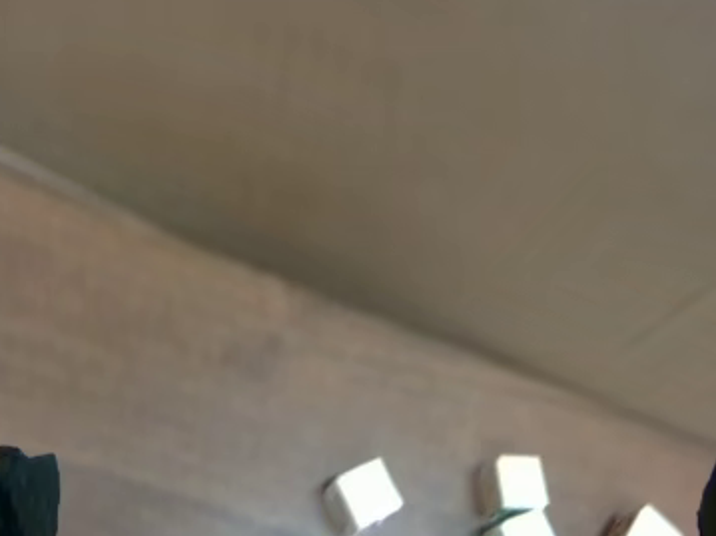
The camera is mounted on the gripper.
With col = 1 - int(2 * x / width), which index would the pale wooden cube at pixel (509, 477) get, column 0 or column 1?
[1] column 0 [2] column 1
[1]
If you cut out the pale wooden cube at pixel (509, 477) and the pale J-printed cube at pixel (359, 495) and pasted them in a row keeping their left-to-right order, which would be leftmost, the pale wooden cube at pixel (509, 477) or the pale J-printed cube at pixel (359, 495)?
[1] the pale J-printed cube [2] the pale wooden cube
[1]
